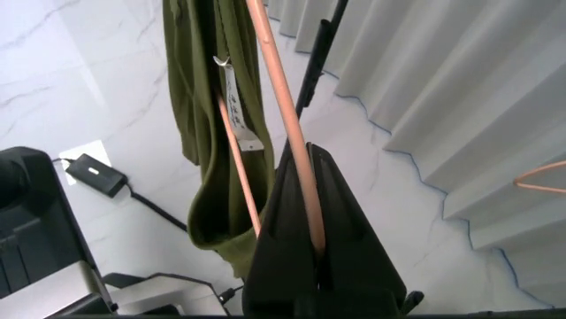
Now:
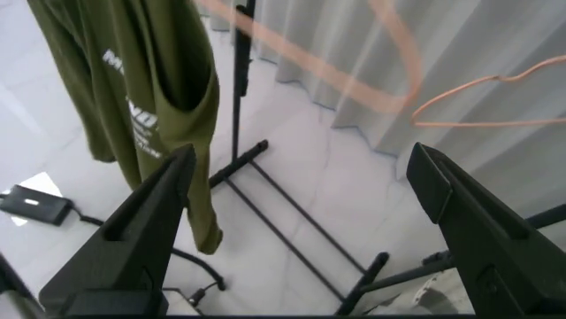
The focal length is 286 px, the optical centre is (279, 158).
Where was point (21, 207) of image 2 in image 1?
[85, 175]
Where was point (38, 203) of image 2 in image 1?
[98, 173]
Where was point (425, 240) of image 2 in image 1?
[466, 288]
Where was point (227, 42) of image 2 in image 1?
[292, 49]
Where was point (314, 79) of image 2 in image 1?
[374, 99]
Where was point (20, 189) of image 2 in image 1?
[86, 157]
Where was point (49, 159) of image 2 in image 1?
[114, 133]
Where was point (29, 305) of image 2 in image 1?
[96, 278]
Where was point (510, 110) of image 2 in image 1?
out of view
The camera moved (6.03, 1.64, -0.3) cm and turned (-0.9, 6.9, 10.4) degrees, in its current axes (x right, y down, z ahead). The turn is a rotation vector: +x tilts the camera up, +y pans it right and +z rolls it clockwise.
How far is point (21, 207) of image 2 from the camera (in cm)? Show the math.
Match in image 1: (85, 175)
Lens distortion: small
With the camera's turn undone = (85, 175) rotated by (0.9, -6.9, -10.4) degrees = (37, 213)
Shift in x = 37 - 21 = 16 px
Pixels from centre = 37 - 279 = -242 px
Depth = (focal length * move right - pixels from centre * move ahead) / shift = (286 * 6.03 - (-242) * (-0.3)) / 16 = (1724.58 - 72.6) / 16 = 1651.98 / 16 = 103.2 cm
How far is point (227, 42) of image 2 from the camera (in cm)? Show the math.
Match in image 1: (292, 49)
Lens distortion: small
With the camera's turn undone = (292, 49) rotated by (0.9, -6.9, -10.4) degrees = (237, 46)
Shift in x = 237 - 227 = 10 px
Pixels from centre = 237 - 279 = -42 px
Depth = (focal length * move right - pixels from centre * move ahead) / shift = (286 * 6.03 - (-42) * (-0.3)) / 10 = (1724.58 - 12.6) / 10 = 1711.98 / 10 = 171.2 cm
